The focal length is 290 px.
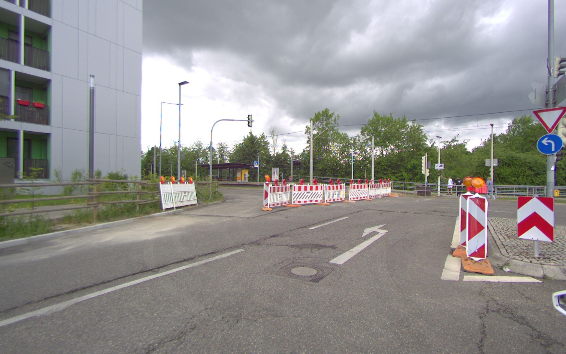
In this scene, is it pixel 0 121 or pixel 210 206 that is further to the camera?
pixel 0 121

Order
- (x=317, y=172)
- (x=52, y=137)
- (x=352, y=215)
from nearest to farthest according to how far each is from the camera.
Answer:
(x=352, y=215) < (x=52, y=137) < (x=317, y=172)

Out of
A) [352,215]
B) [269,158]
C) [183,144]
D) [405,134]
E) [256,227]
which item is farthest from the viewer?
[183,144]

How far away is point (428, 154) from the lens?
4021cm

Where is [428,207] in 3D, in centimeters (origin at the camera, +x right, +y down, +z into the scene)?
(675, 128, 1372)

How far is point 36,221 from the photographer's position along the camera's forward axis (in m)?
6.80

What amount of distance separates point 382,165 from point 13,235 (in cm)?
3980

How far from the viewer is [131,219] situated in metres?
9.01

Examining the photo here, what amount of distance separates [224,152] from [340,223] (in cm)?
6602

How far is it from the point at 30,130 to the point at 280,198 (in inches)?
578

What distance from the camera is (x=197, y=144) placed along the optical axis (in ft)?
243

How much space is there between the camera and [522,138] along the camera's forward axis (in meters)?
49.8

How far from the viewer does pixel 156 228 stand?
300 inches

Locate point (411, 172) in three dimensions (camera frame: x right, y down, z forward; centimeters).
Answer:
(1662, -82, 3831)

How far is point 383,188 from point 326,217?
12632 millimetres

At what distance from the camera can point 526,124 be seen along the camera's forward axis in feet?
166

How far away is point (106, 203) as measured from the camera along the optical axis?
9199 millimetres

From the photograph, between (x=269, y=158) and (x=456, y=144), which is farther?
(x=269, y=158)

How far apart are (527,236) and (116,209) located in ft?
34.7

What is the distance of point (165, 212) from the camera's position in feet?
34.5

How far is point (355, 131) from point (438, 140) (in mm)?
12032

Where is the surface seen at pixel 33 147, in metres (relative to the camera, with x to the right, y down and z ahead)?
(-14.43, -1.76, 16.66)
